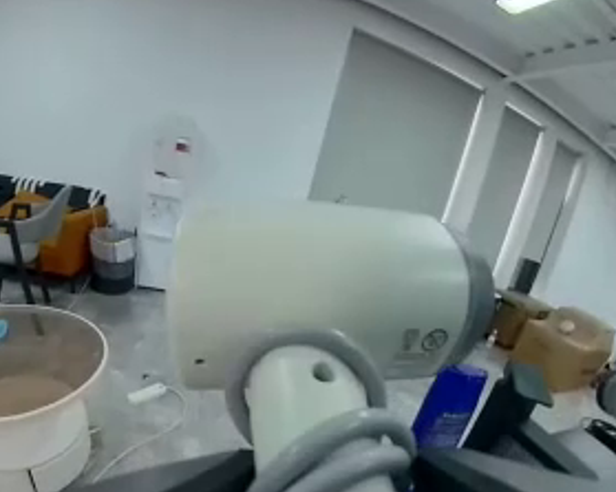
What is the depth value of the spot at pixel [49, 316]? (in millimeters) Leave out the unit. 991
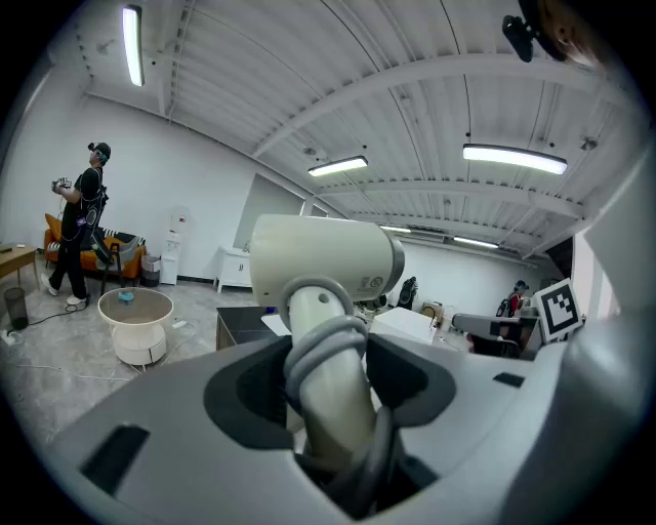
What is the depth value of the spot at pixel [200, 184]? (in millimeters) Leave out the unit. 2079
